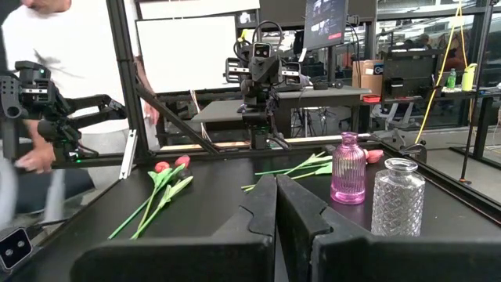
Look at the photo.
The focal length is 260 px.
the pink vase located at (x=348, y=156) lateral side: right
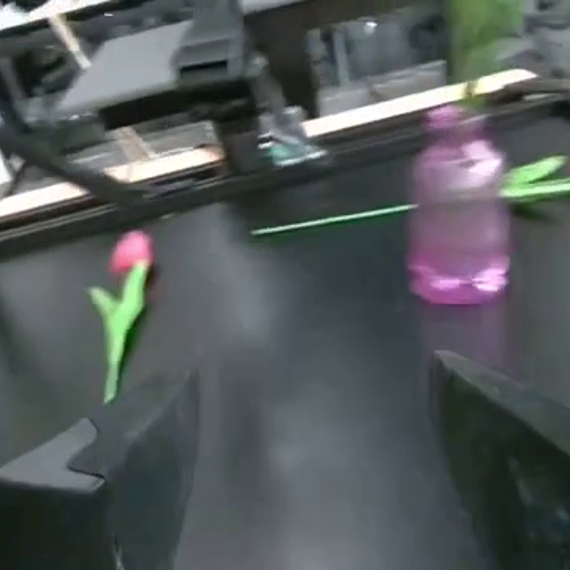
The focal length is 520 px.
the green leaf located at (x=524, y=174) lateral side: right
